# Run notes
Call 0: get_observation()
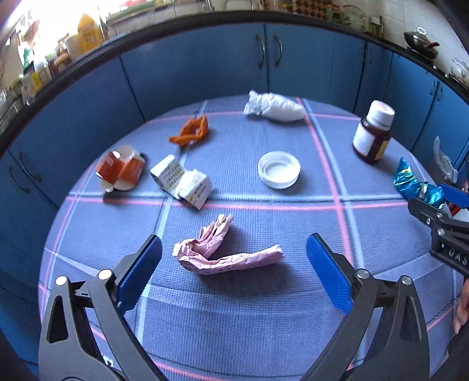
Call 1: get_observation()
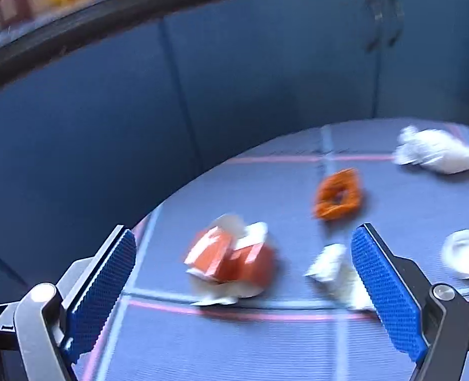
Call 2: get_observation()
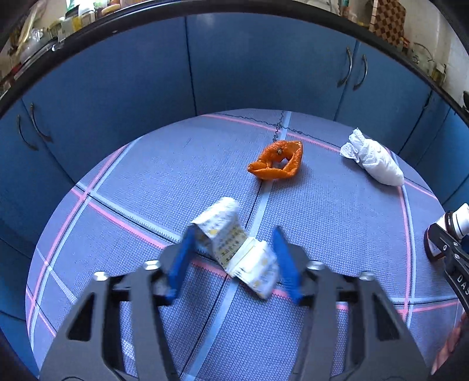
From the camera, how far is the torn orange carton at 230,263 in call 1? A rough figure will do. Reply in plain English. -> I'd say 212 millimetres.
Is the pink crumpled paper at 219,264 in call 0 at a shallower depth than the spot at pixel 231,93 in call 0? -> yep
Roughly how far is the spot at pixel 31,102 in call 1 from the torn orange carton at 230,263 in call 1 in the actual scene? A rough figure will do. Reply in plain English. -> The distance is about 280 millimetres.
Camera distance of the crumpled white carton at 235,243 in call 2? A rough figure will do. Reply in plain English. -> It's about 113 millimetres away.
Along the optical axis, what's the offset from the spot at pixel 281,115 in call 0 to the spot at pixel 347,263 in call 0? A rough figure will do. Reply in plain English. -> Something like -151 millimetres.
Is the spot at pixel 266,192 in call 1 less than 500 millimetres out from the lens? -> yep
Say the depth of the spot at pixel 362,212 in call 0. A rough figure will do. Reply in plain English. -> Its depth is about 139 millimetres.
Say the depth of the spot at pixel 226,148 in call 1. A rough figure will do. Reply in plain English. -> Close to 459 millimetres.
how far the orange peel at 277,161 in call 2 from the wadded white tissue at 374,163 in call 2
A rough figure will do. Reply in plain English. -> The distance is about 107 millimetres.
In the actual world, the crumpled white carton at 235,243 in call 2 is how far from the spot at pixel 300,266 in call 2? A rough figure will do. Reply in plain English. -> 48 millimetres or so.
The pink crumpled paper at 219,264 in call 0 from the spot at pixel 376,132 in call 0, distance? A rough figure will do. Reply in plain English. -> Straight line: 198 millimetres.
